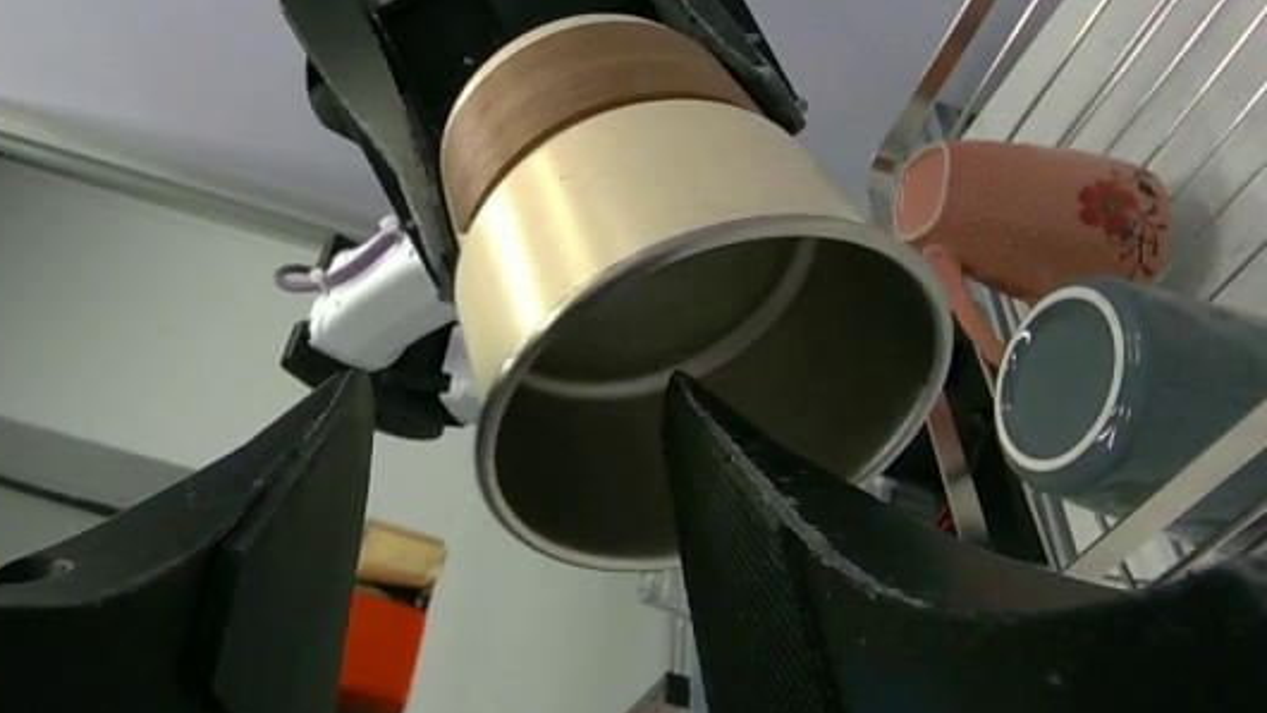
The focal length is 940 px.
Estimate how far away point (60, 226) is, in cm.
271.0
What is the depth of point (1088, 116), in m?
0.554
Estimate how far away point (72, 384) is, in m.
2.415
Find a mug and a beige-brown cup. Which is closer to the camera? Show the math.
Mug: pixel (1127, 379), depth ≈ 31.0 cm
Beige-brown cup: pixel (649, 230), depth ≈ 13.2 cm
Depths: 13.2 < 31.0
Closer to the camera: beige-brown cup
